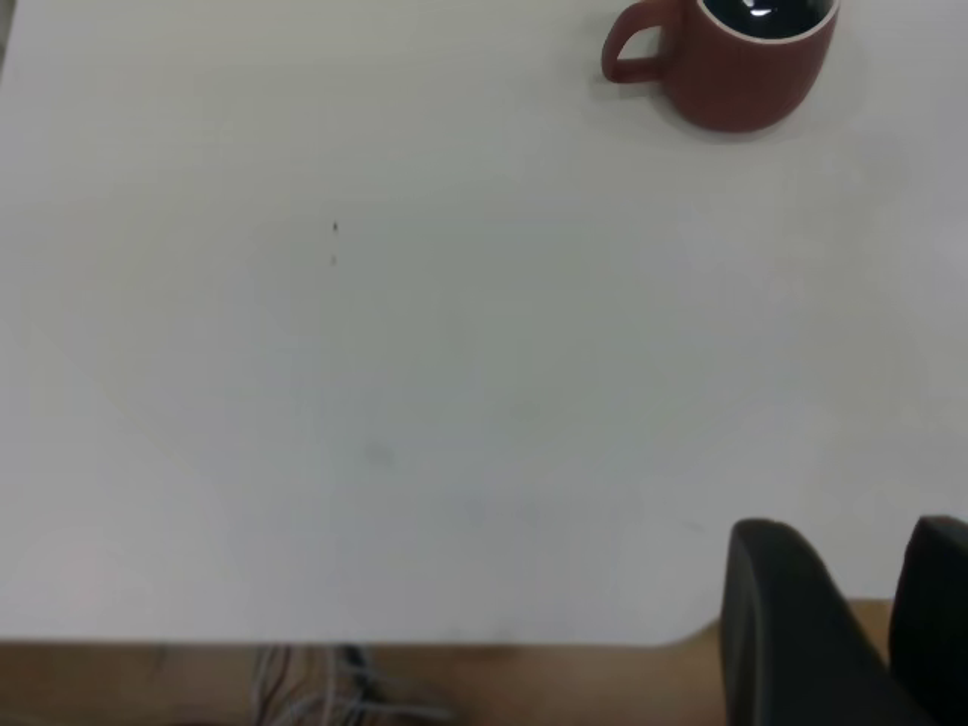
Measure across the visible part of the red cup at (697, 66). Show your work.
True size ≈ 11.8 cm
Edge pixels: (602, 66), (820, 66)
Size in pixels = 820 - 602 = 218 px
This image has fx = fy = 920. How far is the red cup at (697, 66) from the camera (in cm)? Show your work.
Depth = focal length * true size / size in pixels = 920 * 11.8 / 218 = 49.8 cm
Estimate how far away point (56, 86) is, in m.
0.571
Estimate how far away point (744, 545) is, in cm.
11.8
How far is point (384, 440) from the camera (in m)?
0.507
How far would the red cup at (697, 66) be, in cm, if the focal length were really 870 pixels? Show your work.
Depth = focal length * true size / size in pixels = 870 * 11.8 / 218 = 47.1 cm
